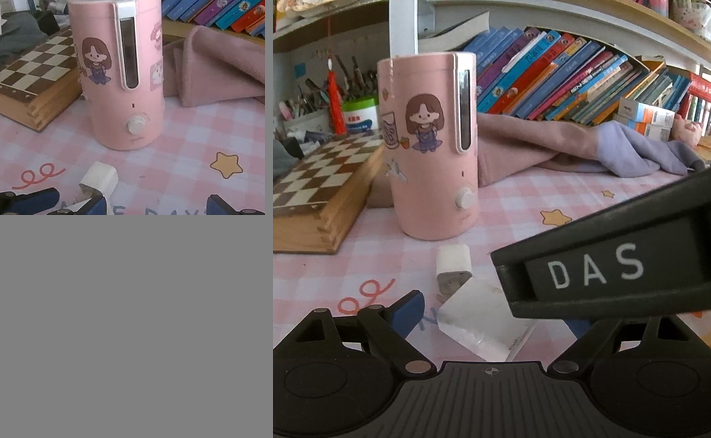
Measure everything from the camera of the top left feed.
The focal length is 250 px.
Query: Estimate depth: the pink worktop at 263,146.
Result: approx. 0.259 metres
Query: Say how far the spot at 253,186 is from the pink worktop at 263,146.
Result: approx. 0.061 metres
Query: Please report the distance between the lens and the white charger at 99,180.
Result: approx. 0.214 metres
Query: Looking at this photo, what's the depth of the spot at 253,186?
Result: approx. 0.220 metres
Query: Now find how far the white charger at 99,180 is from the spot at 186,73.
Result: approx. 0.178 metres
